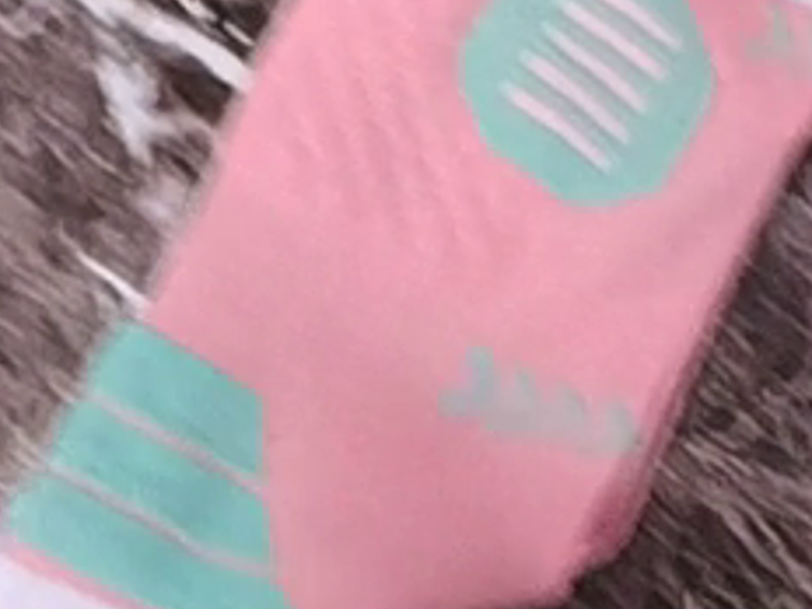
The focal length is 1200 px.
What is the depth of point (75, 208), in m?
0.21
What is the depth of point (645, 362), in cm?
20.5
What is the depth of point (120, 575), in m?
0.19
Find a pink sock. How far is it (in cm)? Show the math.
Position in the image: (376, 421)
Edges: (223, 140), (678, 402)
Apparent size = √((678 − 223)² + (402 − 140)²) = 525 px
Physical size ≈ 9.3 cm
Distance = focal length × physical size ÷ apparent size = 1200 × 9.3 ÷ 525 = 21.3 cm
